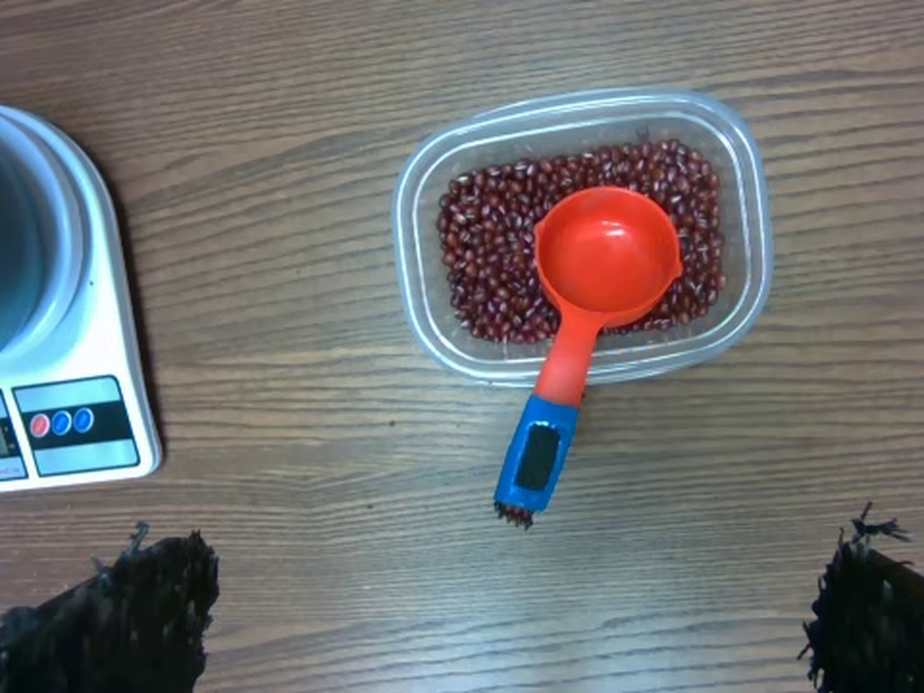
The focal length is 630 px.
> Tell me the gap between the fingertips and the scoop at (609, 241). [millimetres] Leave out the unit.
211
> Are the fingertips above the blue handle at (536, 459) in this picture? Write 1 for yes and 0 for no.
0
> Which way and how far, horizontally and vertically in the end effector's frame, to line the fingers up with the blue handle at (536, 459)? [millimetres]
right: 4 / down: 78
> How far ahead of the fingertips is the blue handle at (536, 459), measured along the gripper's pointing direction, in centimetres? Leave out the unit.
14.2
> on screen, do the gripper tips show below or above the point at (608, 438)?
below
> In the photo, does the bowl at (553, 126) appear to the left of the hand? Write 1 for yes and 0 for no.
0
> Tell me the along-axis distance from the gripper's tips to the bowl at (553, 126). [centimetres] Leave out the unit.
21.4
